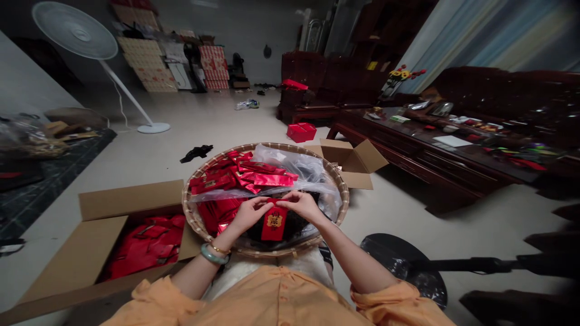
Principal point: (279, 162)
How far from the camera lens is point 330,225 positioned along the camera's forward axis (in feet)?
1.045

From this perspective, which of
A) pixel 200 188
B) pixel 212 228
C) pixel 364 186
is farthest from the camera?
pixel 364 186

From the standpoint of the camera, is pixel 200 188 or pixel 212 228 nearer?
pixel 212 228

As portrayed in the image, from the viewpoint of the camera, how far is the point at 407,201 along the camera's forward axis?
3.876 feet

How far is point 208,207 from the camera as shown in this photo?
510mm

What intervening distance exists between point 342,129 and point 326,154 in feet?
1.391

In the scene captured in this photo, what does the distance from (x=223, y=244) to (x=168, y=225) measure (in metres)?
0.593

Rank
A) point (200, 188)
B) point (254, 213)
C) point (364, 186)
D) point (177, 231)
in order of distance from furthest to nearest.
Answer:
point (364, 186), point (177, 231), point (200, 188), point (254, 213)

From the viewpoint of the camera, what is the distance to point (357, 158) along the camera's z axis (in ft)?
3.761

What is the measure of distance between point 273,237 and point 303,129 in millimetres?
1594

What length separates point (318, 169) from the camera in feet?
2.121

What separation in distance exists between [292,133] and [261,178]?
4.458ft

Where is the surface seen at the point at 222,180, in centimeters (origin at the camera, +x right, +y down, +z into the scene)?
(-22.7, 9.4, 56.1)

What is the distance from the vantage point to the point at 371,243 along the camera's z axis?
835 mm

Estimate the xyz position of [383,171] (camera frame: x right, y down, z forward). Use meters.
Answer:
(0.937, 0.104, 1.281)

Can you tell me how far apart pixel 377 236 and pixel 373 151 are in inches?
28.58

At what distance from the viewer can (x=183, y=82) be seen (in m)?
3.524

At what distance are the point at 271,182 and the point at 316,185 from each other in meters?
0.169

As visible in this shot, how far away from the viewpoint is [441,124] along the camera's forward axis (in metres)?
1.228

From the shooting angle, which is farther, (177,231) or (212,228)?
(177,231)

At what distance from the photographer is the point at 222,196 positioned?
1.688ft

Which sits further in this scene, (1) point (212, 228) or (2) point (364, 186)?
(2) point (364, 186)

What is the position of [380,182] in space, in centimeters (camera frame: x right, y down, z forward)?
(89.7, 23.7, 126.4)
